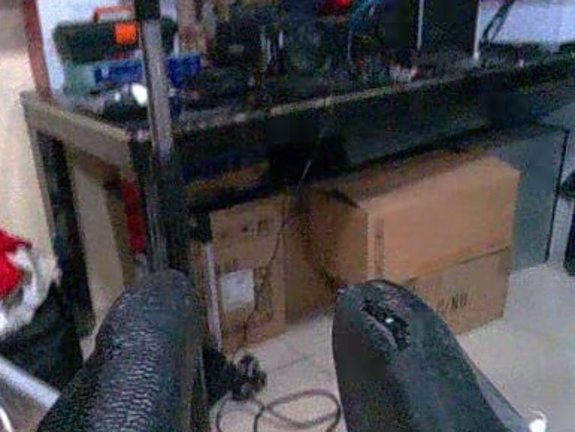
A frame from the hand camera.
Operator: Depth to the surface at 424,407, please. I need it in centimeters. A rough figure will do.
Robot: 7 cm
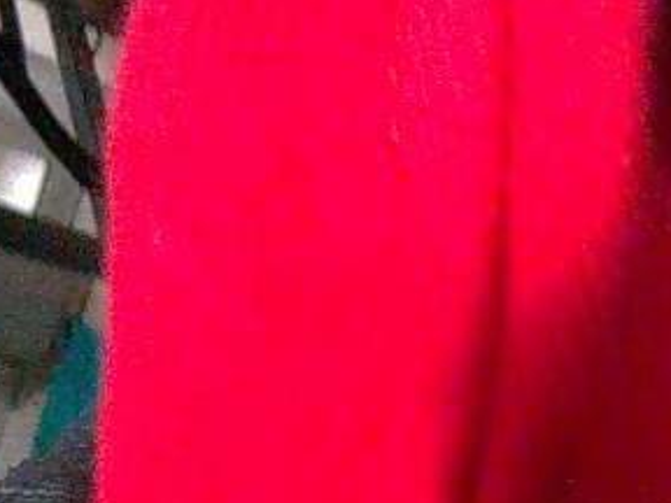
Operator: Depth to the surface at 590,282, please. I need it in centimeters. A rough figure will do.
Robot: 6 cm
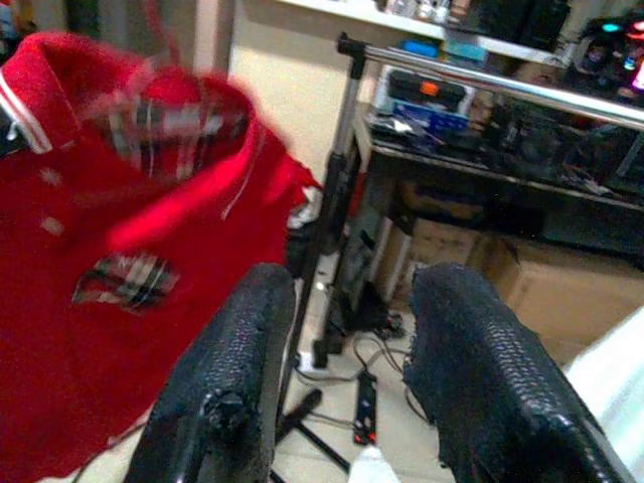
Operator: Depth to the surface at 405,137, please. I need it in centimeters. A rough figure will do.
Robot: 108 cm
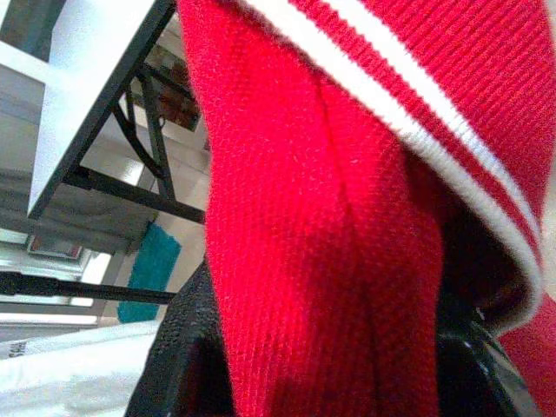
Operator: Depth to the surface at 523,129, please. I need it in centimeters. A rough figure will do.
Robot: 6 cm
